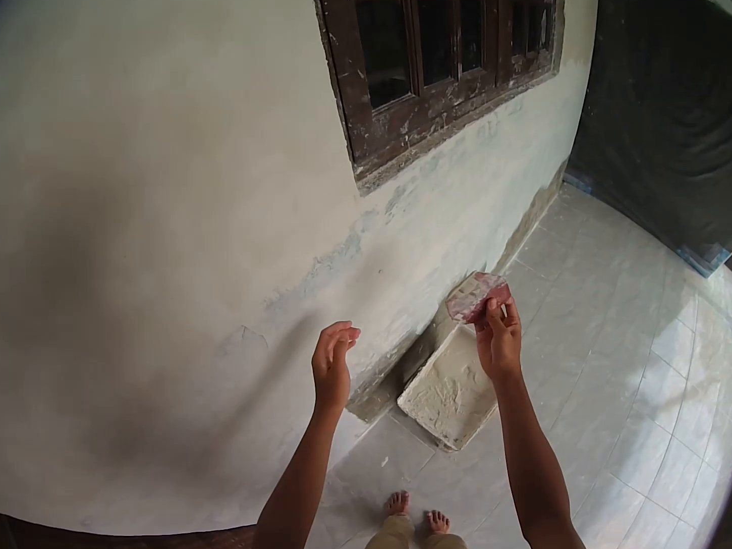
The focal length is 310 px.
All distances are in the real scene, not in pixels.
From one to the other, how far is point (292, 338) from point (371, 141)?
36.5 centimetres

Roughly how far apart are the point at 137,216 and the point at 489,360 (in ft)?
1.734

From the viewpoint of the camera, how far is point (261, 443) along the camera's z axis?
2.178 ft

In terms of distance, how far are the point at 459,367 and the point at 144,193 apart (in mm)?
1030

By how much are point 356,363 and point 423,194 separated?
1.559 ft

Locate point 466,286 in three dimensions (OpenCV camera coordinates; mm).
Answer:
(143, 16, 423)

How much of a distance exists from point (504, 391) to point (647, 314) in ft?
6.532

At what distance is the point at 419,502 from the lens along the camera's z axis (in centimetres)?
108.7

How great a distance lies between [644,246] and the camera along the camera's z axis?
174.3cm

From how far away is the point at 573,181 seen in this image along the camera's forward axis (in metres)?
2.093

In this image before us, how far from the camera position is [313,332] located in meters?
0.576

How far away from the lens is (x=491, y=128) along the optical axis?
0.675 metres

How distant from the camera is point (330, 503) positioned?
1157mm

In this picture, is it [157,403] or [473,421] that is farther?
[473,421]

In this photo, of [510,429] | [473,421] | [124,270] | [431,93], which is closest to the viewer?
[124,270]

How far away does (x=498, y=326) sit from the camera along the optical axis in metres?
0.437

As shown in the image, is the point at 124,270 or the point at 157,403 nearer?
the point at 124,270

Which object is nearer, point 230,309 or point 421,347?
point 230,309

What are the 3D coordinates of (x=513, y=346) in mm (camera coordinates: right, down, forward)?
(227, 109, 429)

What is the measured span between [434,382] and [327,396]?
68.1 centimetres

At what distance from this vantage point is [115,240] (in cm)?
26.9

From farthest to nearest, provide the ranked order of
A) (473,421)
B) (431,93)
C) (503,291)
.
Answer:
(473,421) → (431,93) → (503,291)

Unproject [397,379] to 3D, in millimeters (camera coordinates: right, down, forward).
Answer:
(133, 444, 1250)
